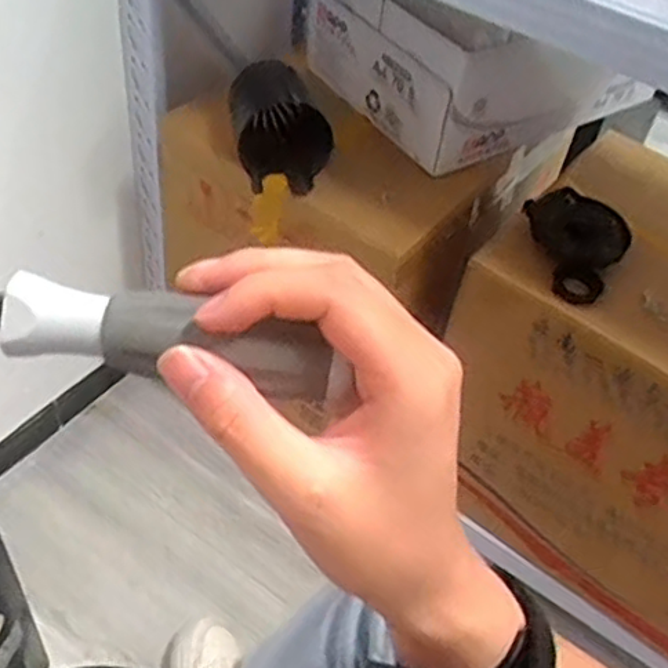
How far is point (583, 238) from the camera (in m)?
0.90
